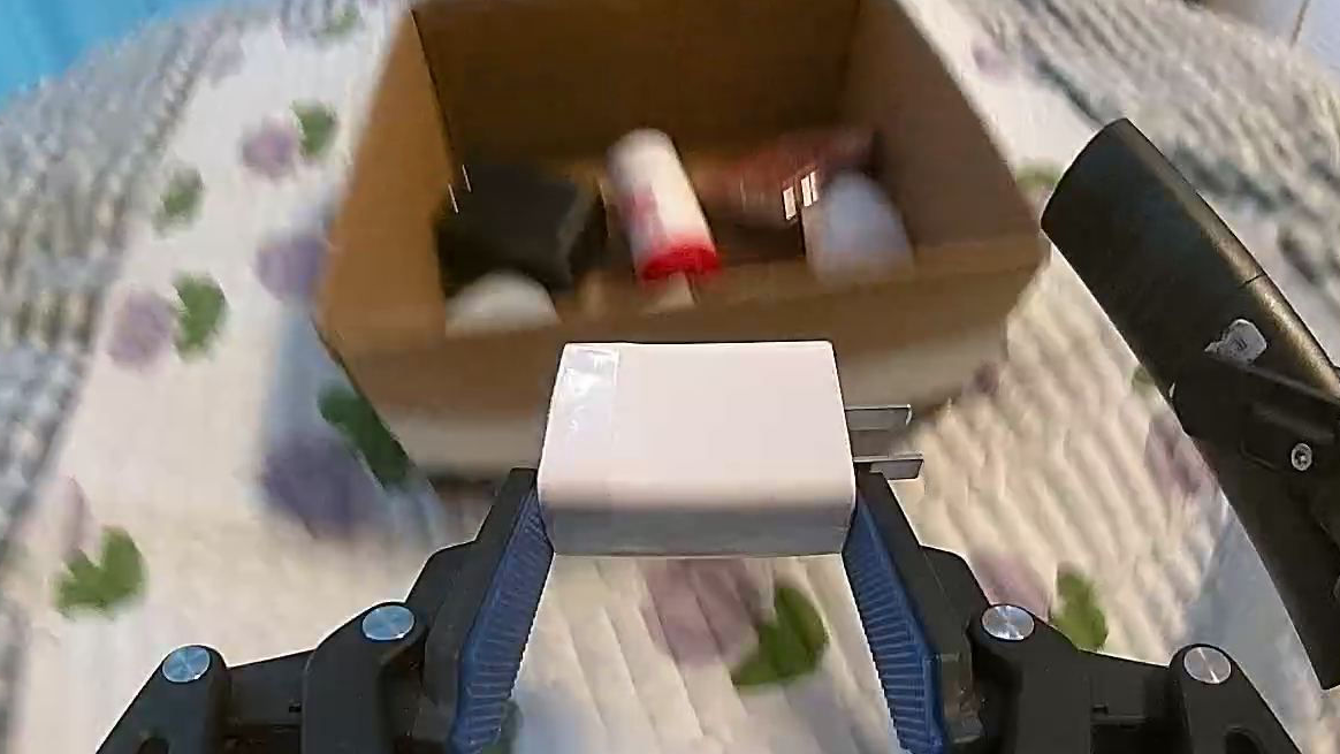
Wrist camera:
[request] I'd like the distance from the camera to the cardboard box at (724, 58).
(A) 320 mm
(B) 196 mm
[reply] A
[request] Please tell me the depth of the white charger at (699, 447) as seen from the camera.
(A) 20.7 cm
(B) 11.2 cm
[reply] B
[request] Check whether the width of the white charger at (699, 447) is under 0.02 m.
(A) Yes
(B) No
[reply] B
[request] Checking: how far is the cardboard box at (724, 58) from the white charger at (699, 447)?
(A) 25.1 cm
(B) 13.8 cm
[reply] A
